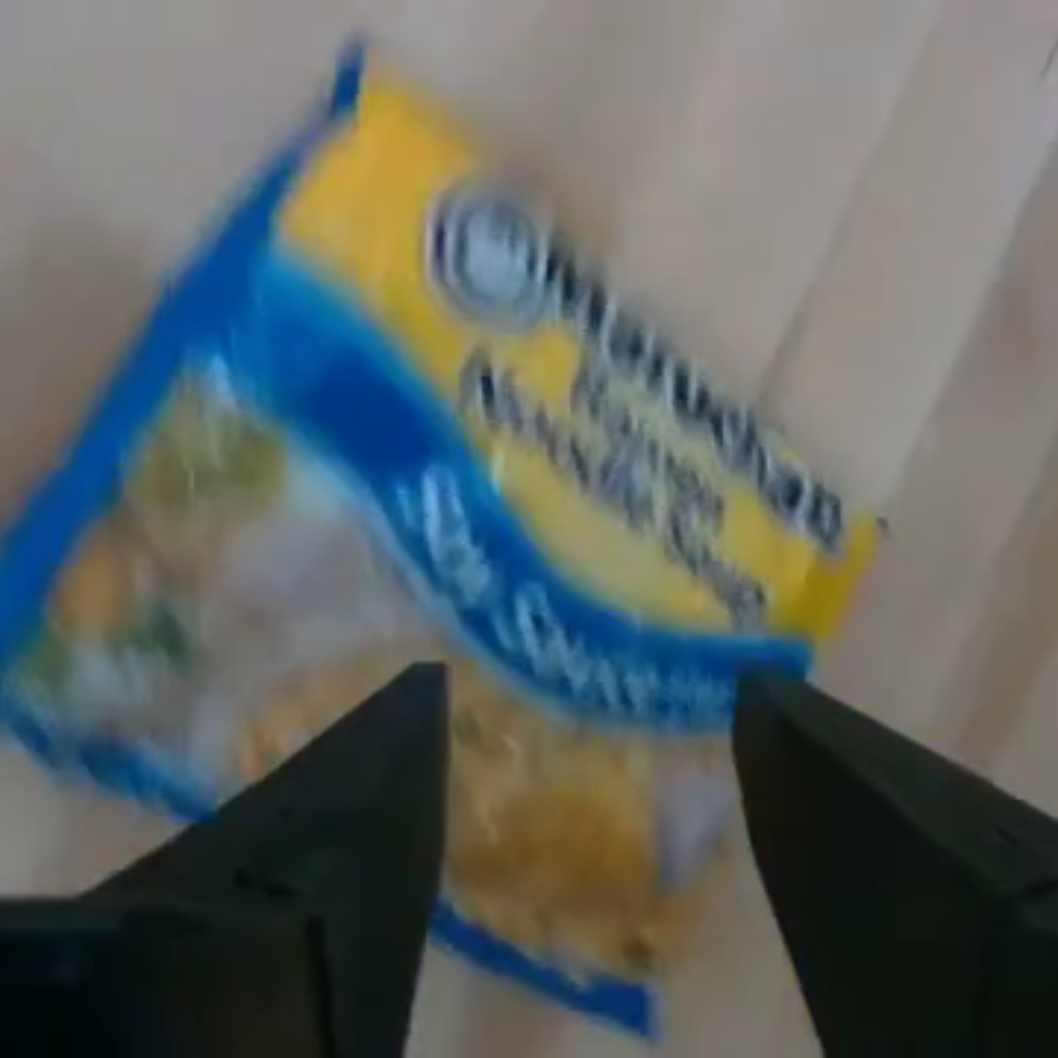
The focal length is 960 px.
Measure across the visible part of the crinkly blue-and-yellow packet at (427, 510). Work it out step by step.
Actual size ≈ 11.2 cm
Edges: (122, 369), (759, 665)
Apparent size = √((759 - 122)² + (665 - 369)²) = 702 px
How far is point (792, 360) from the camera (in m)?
0.198
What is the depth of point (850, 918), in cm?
7.7
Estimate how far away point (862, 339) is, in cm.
20.6
